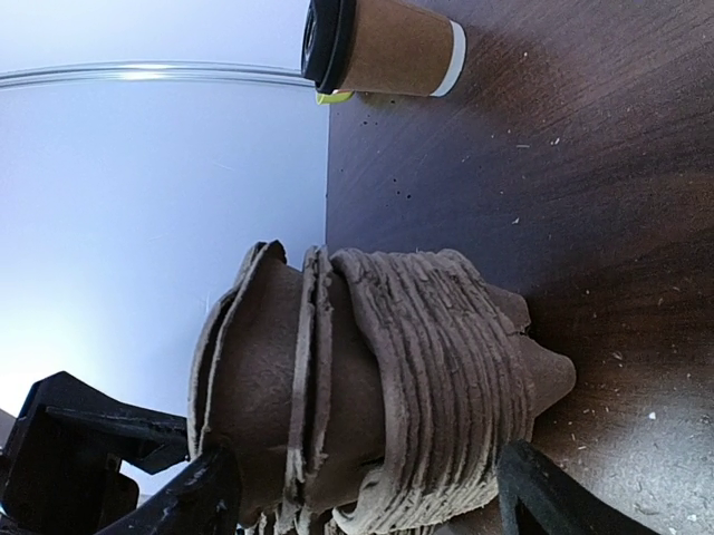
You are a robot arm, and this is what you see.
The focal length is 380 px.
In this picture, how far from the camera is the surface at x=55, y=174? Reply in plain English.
I'd estimate 22.6 in.
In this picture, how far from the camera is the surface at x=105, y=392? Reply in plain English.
I'd estimate 22.5 in.
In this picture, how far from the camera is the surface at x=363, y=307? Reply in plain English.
I'd estimate 4.4 in.
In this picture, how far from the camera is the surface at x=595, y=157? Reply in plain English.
I'd estimate 5.2 in.
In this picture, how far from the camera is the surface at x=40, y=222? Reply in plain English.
I'd estimate 22.0 in.
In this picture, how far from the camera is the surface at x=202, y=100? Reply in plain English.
I'd estimate 26.8 in.
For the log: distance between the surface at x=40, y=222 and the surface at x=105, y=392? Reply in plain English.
About 14.1 in apart.
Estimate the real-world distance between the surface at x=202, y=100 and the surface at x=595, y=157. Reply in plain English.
Close to 29.6 in.
